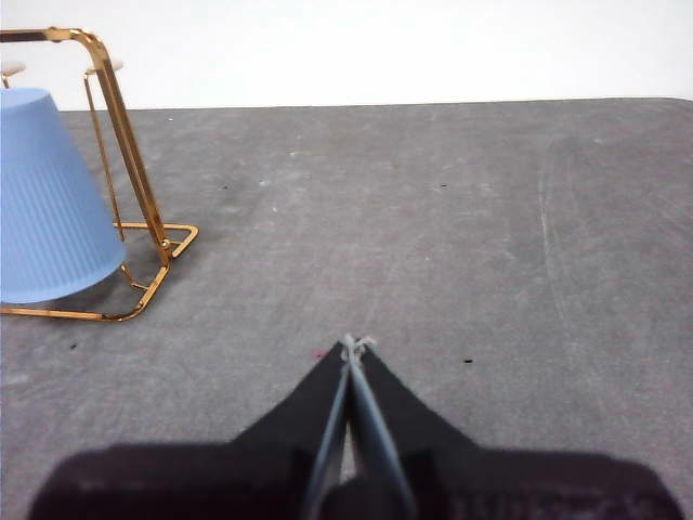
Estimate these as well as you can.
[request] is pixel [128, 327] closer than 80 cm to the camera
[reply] Yes.
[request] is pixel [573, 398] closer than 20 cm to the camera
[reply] No.
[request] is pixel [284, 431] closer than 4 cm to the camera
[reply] No.
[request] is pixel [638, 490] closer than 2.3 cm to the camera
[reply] No.
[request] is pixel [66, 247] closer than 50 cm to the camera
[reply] Yes.
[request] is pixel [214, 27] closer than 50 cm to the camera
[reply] No.
